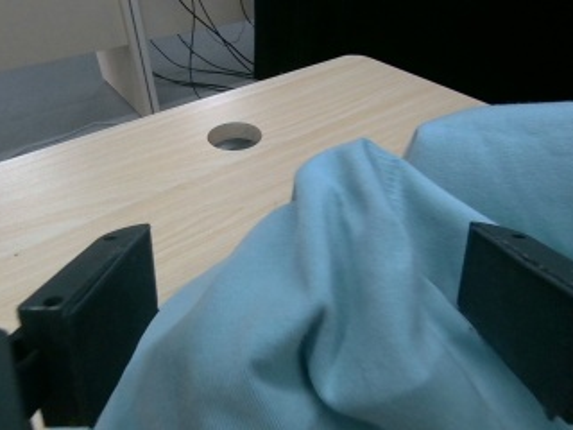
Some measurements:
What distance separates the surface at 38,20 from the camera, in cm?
Its depth is about 117.8cm.
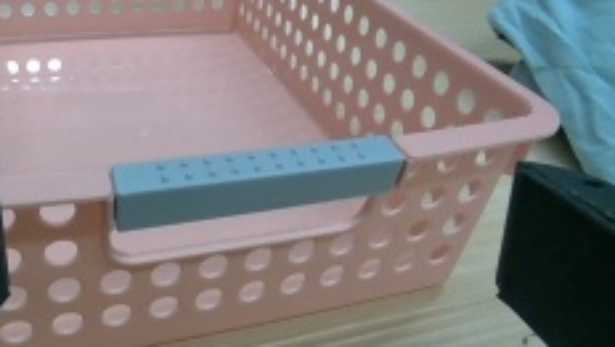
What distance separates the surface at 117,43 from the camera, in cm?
Its depth is about 37.8cm.
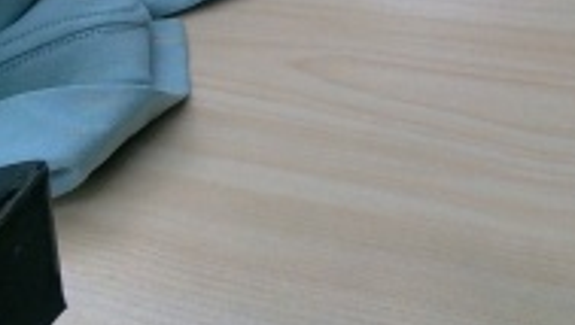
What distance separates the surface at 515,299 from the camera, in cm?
Its depth is about 17.4cm.
